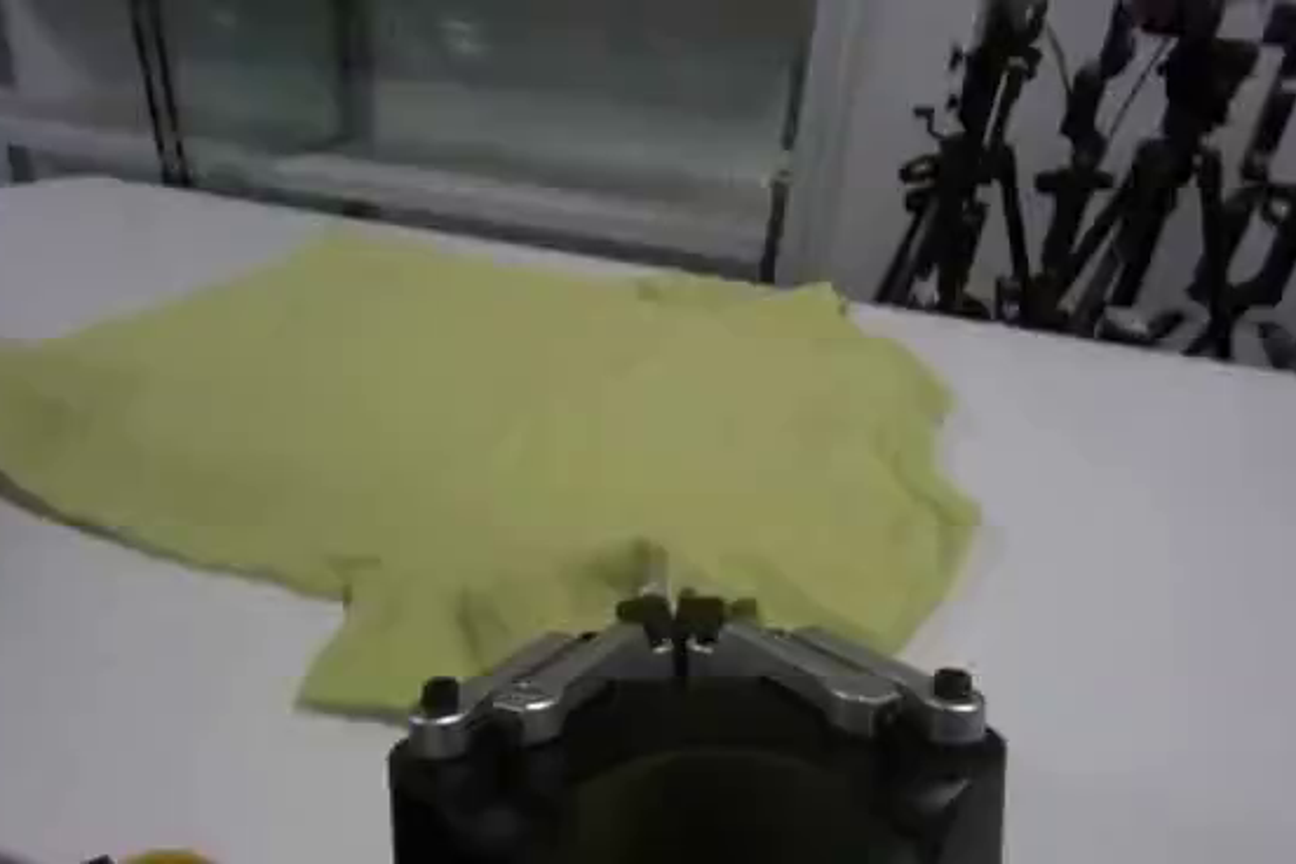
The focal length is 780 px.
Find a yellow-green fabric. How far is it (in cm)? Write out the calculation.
Location: (463, 442)
Endpoints: (51, 507), (946, 401)
Apparent span = √((946 − 51)² + (507 − 401)²) = 901 px
True span ≈ 46.2 cm
Distance from the camera = focal length × true span / apparent span = 780 × 46.2 / 901 = 40.0 cm
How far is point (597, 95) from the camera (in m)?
1.439
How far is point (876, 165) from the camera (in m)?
1.469
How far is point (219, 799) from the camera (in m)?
0.209
